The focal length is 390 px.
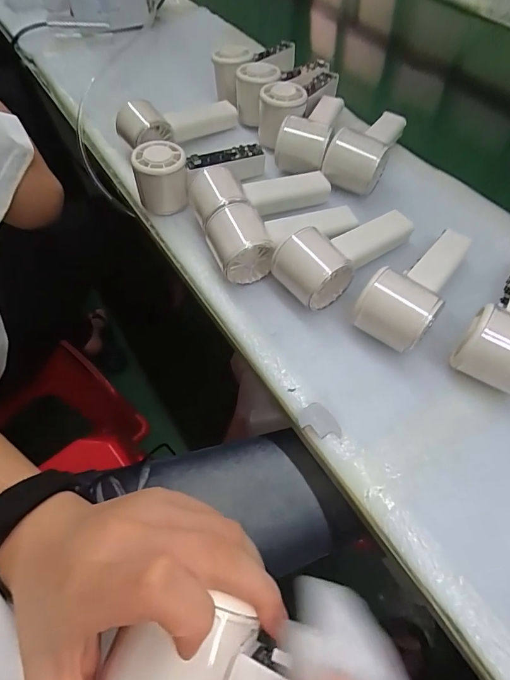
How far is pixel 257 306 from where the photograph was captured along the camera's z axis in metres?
0.377

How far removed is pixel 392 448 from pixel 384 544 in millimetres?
68

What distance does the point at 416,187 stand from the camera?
1.538ft

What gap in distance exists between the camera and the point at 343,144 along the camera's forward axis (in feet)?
1.370

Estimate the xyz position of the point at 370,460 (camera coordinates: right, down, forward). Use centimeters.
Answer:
(8.8, 9.2, 29.8)

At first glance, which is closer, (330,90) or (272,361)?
(272,361)

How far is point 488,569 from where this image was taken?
261mm

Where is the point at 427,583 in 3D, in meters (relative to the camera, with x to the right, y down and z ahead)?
(0.115, 0.162, 0.261)

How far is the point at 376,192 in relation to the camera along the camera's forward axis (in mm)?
463

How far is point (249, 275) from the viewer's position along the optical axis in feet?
1.274

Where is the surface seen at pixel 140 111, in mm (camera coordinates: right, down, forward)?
(-139, -276, 473)

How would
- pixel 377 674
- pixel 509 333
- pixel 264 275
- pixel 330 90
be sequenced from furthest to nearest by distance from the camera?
pixel 330 90 → pixel 264 275 → pixel 509 333 → pixel 377 674

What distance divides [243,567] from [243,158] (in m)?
0.421

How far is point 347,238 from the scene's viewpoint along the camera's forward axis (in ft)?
1.247

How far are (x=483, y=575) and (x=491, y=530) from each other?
3.1cm

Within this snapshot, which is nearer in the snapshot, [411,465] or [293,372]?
[411,465]

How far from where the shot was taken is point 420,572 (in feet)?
0.864

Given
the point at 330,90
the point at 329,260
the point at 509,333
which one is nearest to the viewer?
the point at 509,333

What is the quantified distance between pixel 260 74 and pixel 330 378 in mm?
411

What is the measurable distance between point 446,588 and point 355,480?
85 mm

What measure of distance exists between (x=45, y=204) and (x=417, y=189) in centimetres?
44.4

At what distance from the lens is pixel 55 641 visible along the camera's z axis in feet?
0.479

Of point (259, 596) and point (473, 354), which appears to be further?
point (473, 354)
